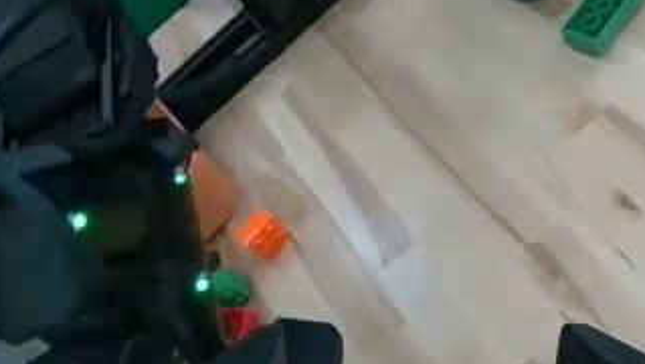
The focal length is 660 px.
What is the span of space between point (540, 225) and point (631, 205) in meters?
0.06

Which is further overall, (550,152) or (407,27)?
(407,27)

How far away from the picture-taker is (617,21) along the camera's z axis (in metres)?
0.49

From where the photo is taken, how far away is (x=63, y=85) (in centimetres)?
33.2

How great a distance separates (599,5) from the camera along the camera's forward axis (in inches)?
19.64

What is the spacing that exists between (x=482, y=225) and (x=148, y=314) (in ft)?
0.86

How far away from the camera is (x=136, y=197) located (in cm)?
31.4

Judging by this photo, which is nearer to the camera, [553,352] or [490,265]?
[553,352]

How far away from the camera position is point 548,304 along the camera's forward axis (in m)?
0.43

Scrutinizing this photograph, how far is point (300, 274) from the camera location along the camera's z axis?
547 millimetres

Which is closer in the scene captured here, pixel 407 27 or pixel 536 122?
pixel 536 122

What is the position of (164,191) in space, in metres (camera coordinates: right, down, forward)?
(-0.077, 0.005, 0.332)

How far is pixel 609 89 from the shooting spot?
482 millimetres

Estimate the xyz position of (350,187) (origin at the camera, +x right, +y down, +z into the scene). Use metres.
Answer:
(0.025, 0.005, 0.565)

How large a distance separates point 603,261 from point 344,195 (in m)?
0.22

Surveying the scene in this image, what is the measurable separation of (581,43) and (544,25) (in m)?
0.05

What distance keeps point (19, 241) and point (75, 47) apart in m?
0.10

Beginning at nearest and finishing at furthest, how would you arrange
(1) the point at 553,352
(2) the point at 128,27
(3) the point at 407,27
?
1. (2) the point at 128,27
2. (1) the point at 553,352
3. (3) the point at 407,27

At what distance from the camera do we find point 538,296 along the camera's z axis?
435 mm

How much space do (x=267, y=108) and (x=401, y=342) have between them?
0.29 metres

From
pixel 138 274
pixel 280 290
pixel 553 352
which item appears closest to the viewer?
pixel 138 274

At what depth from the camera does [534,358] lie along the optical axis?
1.364 feet

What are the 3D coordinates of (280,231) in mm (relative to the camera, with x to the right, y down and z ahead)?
(-35, 43, 566)
